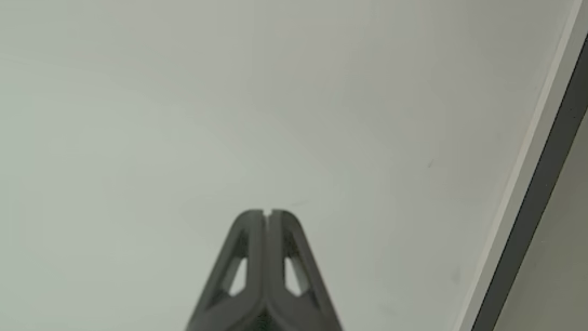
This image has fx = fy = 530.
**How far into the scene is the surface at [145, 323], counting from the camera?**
0.820 m

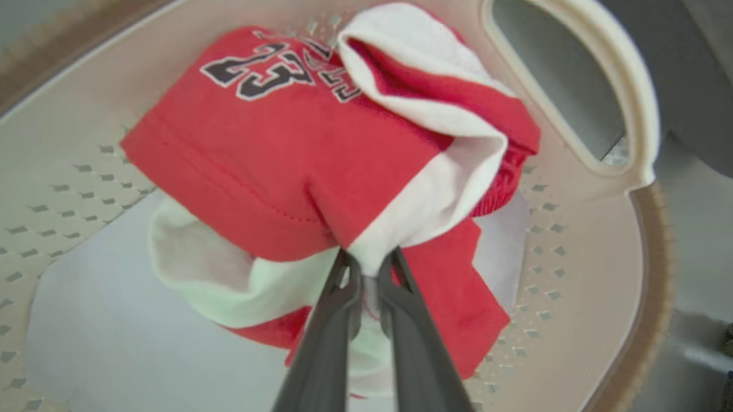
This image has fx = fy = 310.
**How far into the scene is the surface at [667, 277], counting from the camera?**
0.117 m

